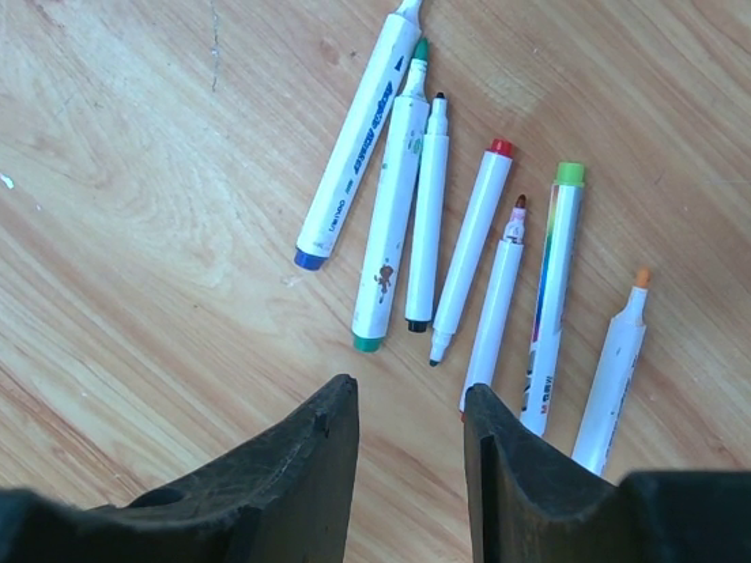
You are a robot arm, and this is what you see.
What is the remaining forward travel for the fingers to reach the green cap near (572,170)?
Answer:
9 centimeters
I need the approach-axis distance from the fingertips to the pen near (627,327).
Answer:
5 centimeters
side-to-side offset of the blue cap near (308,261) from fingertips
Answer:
left by 4 centimeters
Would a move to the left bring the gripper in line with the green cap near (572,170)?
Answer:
no
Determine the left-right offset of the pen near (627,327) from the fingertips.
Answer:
right by 8 centimeters
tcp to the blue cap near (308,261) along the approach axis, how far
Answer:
7 centimeters
